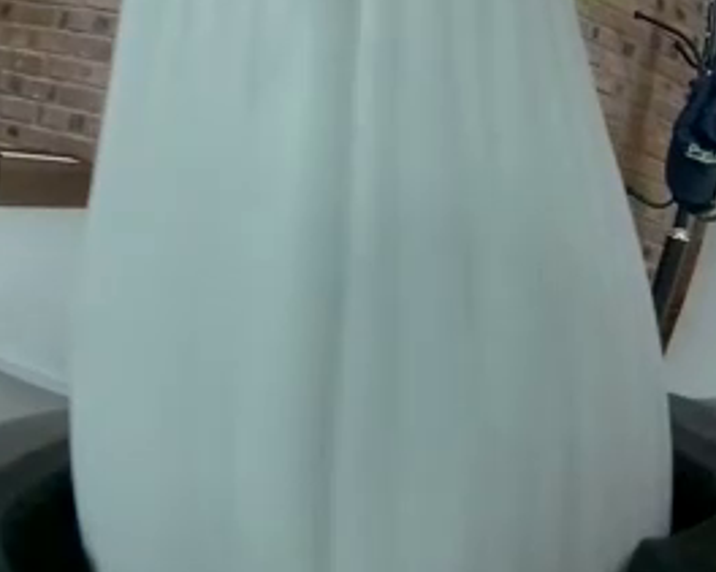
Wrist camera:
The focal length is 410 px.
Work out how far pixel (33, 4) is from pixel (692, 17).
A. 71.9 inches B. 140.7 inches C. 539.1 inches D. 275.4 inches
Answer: A
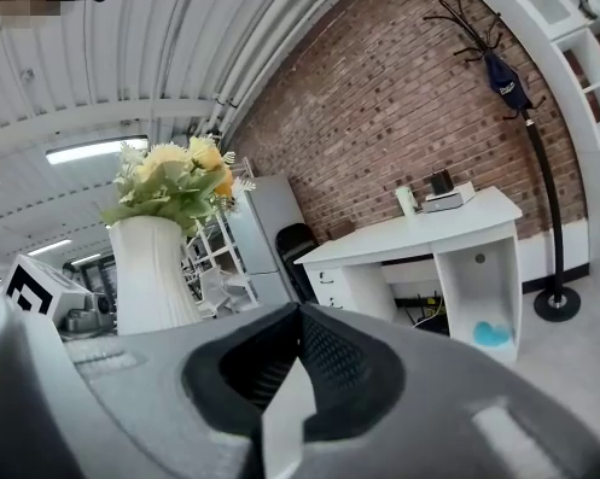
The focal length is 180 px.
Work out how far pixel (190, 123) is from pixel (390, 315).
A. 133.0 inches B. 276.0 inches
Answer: A
